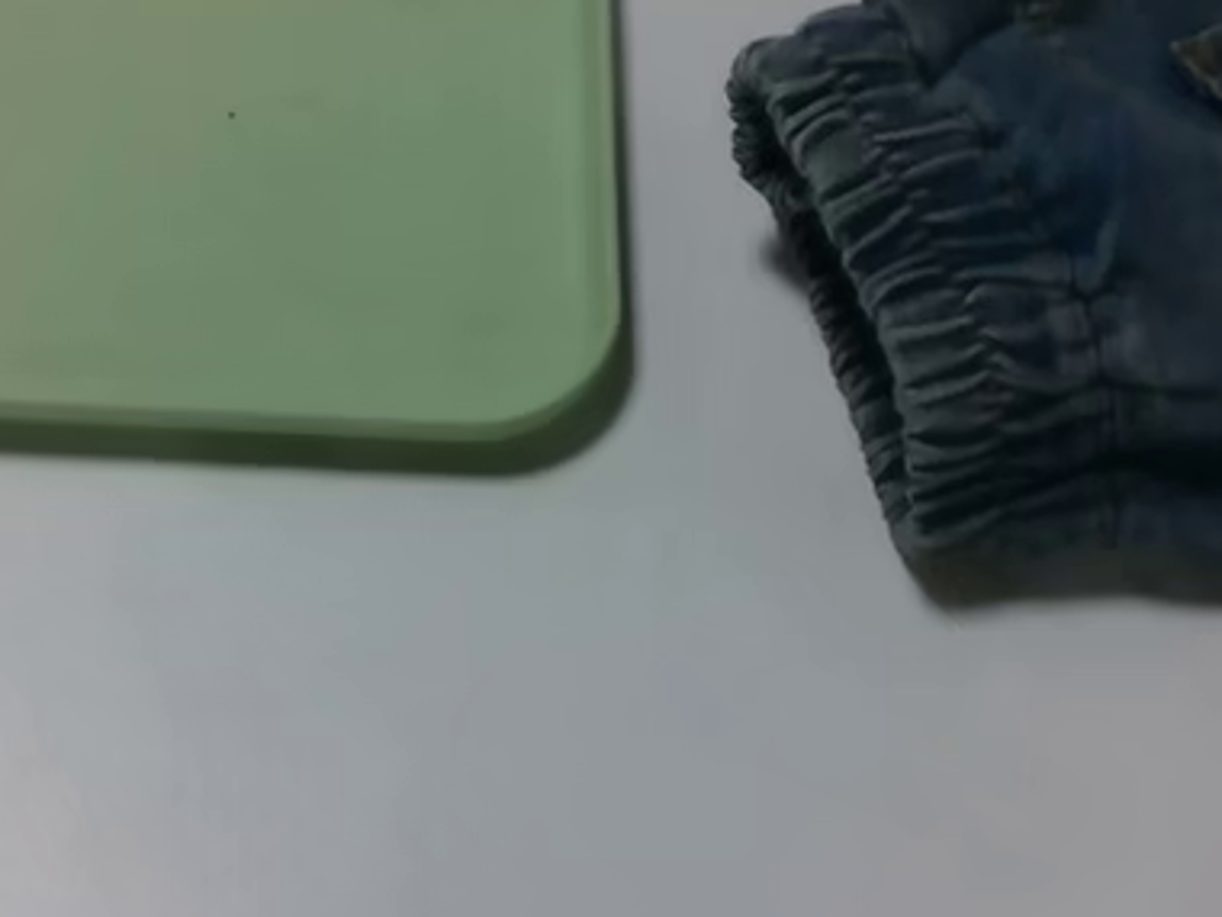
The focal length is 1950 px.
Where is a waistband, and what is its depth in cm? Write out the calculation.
Location: (937, 323)
Edges: (864, 6), (982, 547)
Size in the image = √((982 - 864)² + (547 - 6)²) = 554 px
Physical size ≈ 11.5 cm
Distance from the camera = focal length × physical size / size in the image = 1950 × 11.5 / 554 = 40.5 cm
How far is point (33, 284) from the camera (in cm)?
41.2
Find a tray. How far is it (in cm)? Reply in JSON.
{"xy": [72, 30], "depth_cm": 44.3}
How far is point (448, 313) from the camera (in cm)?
41.7
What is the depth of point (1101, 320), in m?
0.37
